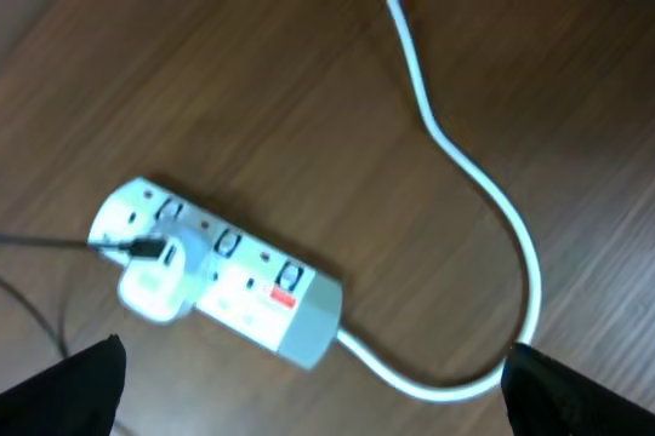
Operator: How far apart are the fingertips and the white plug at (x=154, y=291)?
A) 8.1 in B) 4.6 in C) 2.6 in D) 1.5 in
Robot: A
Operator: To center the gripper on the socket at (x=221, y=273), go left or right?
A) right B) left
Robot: B
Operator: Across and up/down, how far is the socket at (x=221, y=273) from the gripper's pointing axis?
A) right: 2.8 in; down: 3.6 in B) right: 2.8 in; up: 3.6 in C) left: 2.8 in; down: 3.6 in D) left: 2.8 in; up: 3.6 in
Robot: C
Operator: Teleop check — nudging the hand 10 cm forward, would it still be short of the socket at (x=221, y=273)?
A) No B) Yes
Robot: B
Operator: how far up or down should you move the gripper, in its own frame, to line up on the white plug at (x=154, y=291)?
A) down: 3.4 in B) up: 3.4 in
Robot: A
